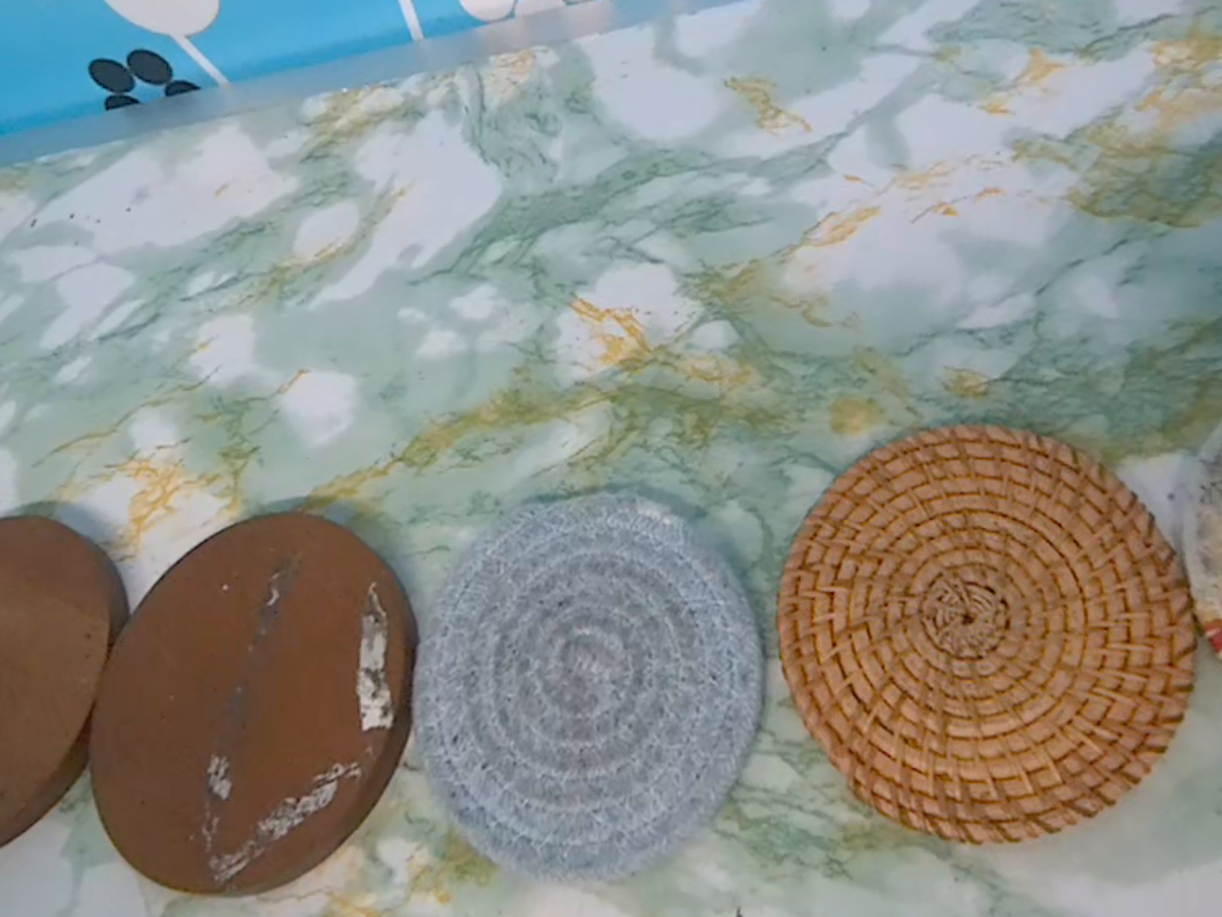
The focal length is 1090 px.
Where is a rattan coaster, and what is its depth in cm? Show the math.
Position in the image: (981, 585)
Edges: (827, 753), (1146, 511)
Apparent size = sqrt((1146 - 827)^2 + (753 - 511)^2) = 400 px
Actual size ≈ 10.5 cm
Depth = focal length * actual size / apparent size = 1090 * 10.5 / 400 = 28.6 cm
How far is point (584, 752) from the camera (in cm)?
30.5
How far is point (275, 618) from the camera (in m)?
0.347
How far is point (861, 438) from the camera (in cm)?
33.3
